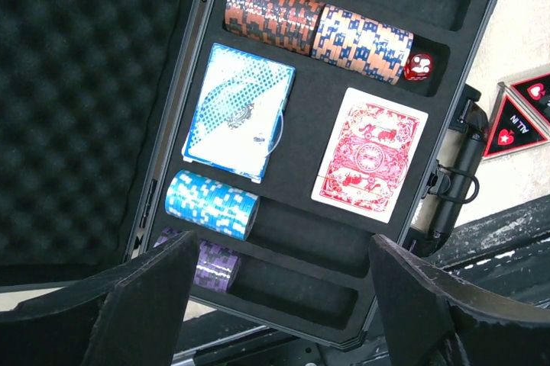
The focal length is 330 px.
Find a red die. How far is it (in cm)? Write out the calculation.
Position in the image: (418, 68)
Edges: (418, 53), (418, 80)
Span in the image = 80 - 53 = 27 px
Physical span ≈ 2.0 cm
Distance from the camera = focal length · physical span / span in the image = 330 · 2.0 / 27 = 24.4 cm
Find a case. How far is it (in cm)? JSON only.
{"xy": [80, 183], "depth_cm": 25.5}
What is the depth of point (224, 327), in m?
0.365
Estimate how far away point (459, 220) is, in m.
0.322
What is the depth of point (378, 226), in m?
0.270
